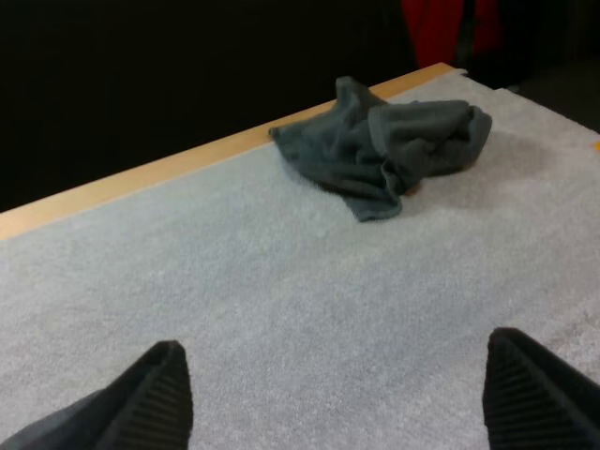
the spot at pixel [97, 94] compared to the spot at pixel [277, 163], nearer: spot at pixel [277, 163]
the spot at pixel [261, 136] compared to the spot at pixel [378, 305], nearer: spot at pixel [378, 305]
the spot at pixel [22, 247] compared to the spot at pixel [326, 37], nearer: spot at pixel [22, 247]
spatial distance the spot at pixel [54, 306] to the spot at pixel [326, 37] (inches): 32
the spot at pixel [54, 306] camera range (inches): 23
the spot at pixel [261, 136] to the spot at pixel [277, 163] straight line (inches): 3
